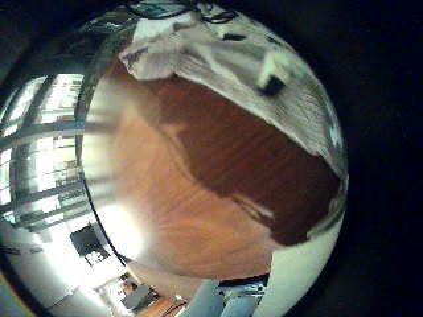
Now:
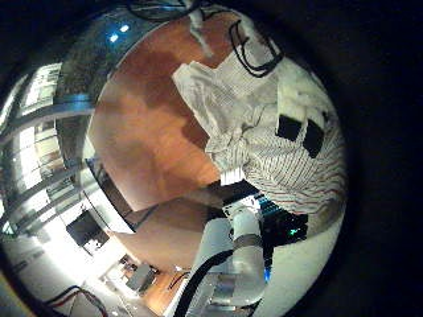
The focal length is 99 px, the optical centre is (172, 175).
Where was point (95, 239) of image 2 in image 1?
[98, 252]
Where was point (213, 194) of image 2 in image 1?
hidden
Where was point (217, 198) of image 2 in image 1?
hidden
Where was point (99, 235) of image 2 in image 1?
[103, 249]
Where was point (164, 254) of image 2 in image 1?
[165, 281]
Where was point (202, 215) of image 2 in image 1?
hidden
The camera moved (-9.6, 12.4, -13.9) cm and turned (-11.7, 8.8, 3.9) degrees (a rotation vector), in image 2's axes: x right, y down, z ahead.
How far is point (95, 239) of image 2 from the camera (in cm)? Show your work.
Same point in image 1: (98, 252)
Lens distortion: too large to triangulate
Depth ~ 395.6 cm
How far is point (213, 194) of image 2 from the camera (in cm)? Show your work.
Same point in image 1: hidden, so can't triangulate
Depth ~ 106.6 cm
